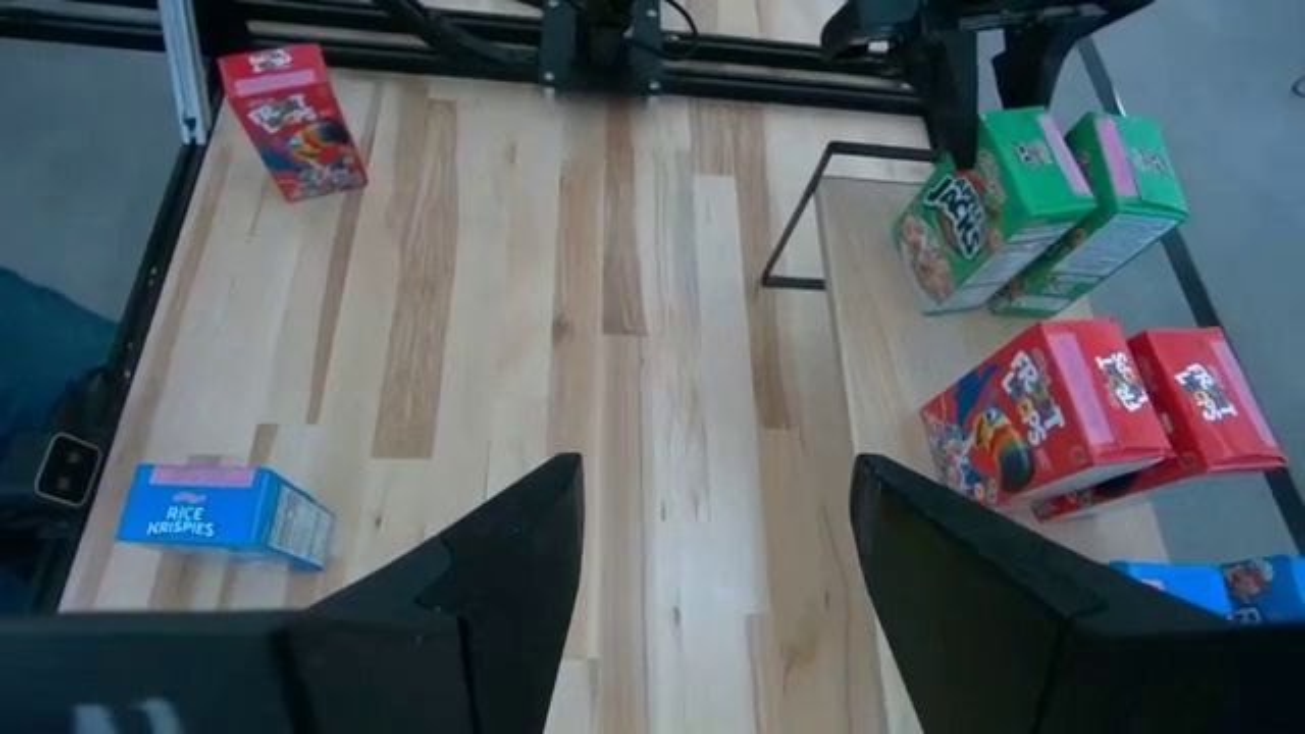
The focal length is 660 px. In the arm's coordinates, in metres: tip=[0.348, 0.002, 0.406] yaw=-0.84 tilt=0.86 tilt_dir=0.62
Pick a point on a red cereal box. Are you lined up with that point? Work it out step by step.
Red cereal box: pixel (1216, 427)
Spot straight below the gripper: (602, 668)
Error right in the image ≈ 0.264 m
Error up in the image ≈ 0.083 m
Image right, in the arm's axes = (cos(yaw), sin(yaw)) = (cos(-0.84), sin(-0.84)) = (0.667, -0.745)
Image up, in the arm's axes = (-sin(yaw), cos(yaw)) = (0.745, 0.667)
Move = error right × image right + error up × image up = 0.264 × (0.667, -0.745) + 0.083 × (0.745, 0.667) = (0.238, -0.141) m
Target = tip + move = (0.348, 0.002) + (0.238, -0.141) = (0.586, -0.139) m
Length of the move = √(0.238² + (-0.141)²) = 0.277 m
Lined up (within 0.02 m)? 0.277 ≥ 0.02, so no
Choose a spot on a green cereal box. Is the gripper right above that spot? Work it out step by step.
Green cereal box: pixel (989, 213)
Spot straight below the gripper: (602, 668)
Error right in the image ≈ 0.203 m
Error up in the image ≈ 0.225 m
Image right, in the arm's axes = (cos(yaw), sin(yaw)) = (cos(-0.84), sin(-0.84)) = (0.667, -0.745)
Image up, in the arm's axes = (-sin(yaw), cos(yaw)) = (0.745, 0.667)
Move = error right × image right + error up × image up = 0.203 × (0.667, -0.745) + 0.225 × (0.745, 0.667) = (0.303, -0.001) m
Target = tip + move = (0.348, 0.002) + (0.303, -0.001) = (0.651, 0.001) m
Length of the move = √(0.303² + (-0.001)²) = 0.303 m
Lined up (within 0.02 m)? 0.303 ≥ 0.02, so no
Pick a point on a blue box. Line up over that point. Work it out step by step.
Blue box: pixel (233, 510)
Spot straight below the gripper: (602, 668)
Error right in the image ≈ -0.216 m
Error up in the image ≈ 0.070 m
Image right, in the arm's axes = (cos(yaw), sin(yaw)) = (cos(-0.84), sin(-0.84)) = (0.667, -0.745)
Image up, in the arm's axes = (-sin(yaw), cos(yaw)) = (0.745, 0.667)
Move = error right × image right + error up × image up = -0.216 × (0.667, -0.745) + 0.070 × (0.745, 0.667) = (-0.092, 0.208) m
Target = tip + move = (0.348, 0.002) + (-0.092, 0.208) = (0.256, 0.210) m
Length of the move = √((-0.092)² + 0.208²) = 0.227 m
Lined up to begin with (within 0.02 m)? 0.227 ≥ 0.02, so no
